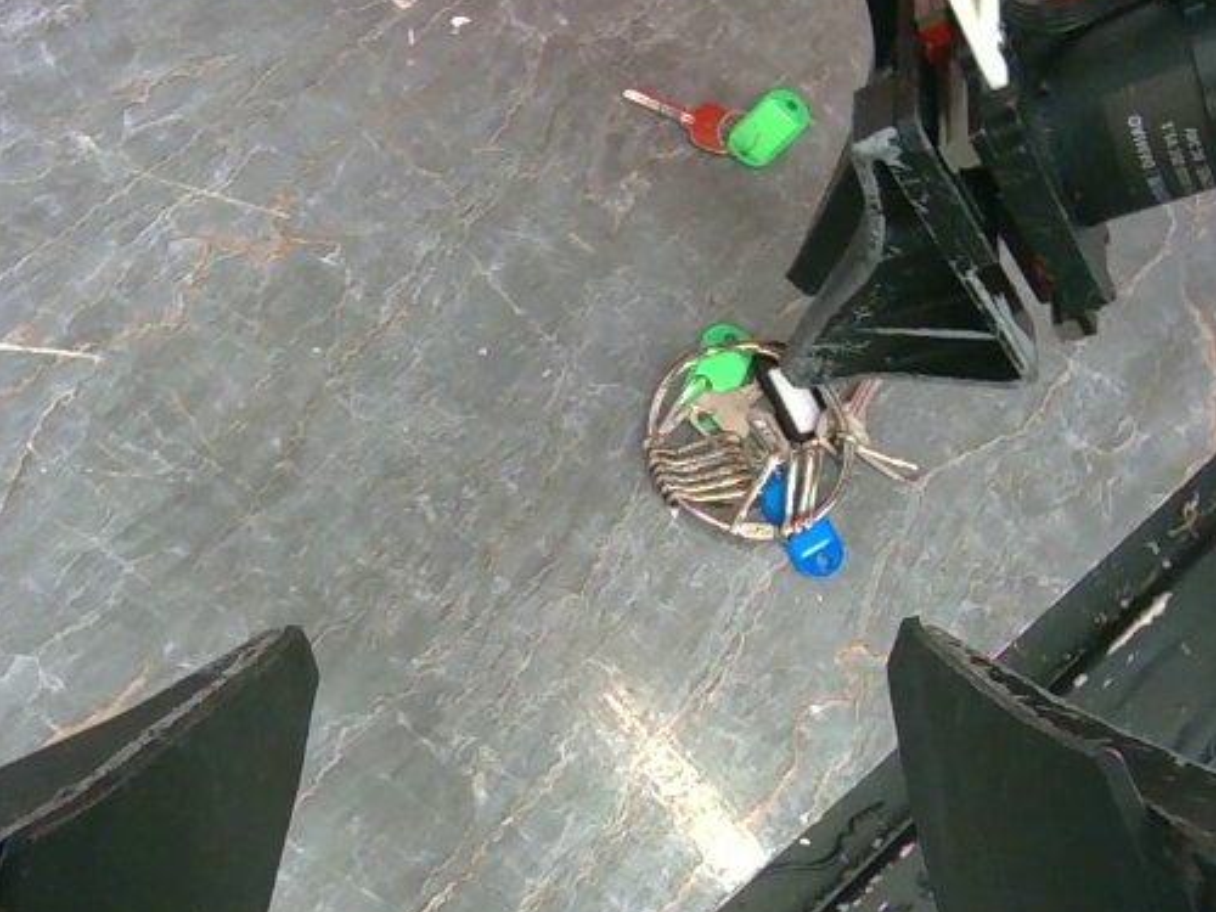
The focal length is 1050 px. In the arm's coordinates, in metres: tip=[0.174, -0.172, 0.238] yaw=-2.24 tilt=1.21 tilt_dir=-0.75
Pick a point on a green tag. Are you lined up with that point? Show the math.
Green tag: at (767, 132)
Spot straight below the gripper: (466, 776)
Error right in the picture ≈ 0.120 m
Error up in the picture ≈ 0.281 m
Picture right, in the arm's axes = (cos(yaw), sin(yaw)) = (cos(-2.24), sin(-2.24)) = (-0.620, -0.784)
Picture up, in the arm's axes = (-sin(yaw), cos(yaw)) = (0.784, -0.620)
Move = error right × picture right + error up × picture up = 0.120 × (-0.620, -0.784) + 0.281 × (0.784, -0.620) = (0.146, -0.268) m
New position = tip + move = (0.174, -0.172) + (0.146, -0.268) = (0.320, -0.440) m
Length of the move = √(0.146² + (-0.268)²) = 0.305 m
Lined up (within 0.02 m)? 0.305 ≥ 0.02, so no
